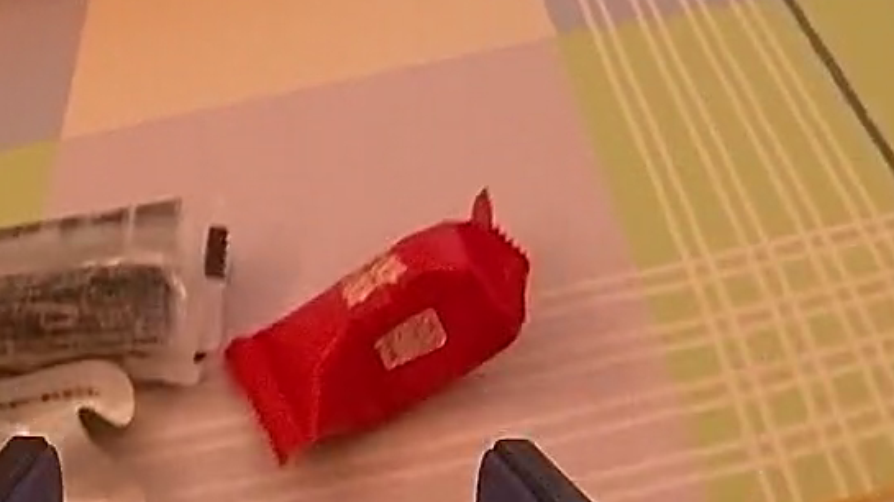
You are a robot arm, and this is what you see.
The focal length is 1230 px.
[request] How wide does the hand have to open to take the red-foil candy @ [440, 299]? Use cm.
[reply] 2.9
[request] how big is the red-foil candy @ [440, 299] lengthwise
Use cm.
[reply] 6.3
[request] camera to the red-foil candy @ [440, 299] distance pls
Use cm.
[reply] 23.9
